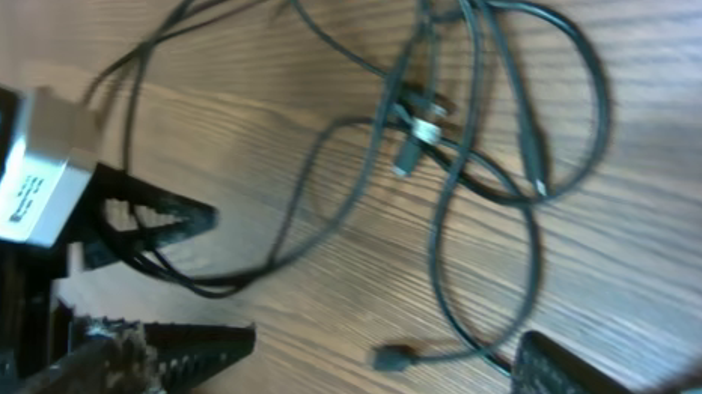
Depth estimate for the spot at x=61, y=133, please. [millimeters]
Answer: About 165 millimeters from the camera.
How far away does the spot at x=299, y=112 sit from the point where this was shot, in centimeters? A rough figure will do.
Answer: 35 centimeters from the camera.
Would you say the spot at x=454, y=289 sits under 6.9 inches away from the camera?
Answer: No
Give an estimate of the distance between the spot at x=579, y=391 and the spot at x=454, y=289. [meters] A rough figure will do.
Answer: Around 0.22 meters.
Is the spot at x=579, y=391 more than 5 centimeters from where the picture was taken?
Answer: Yes
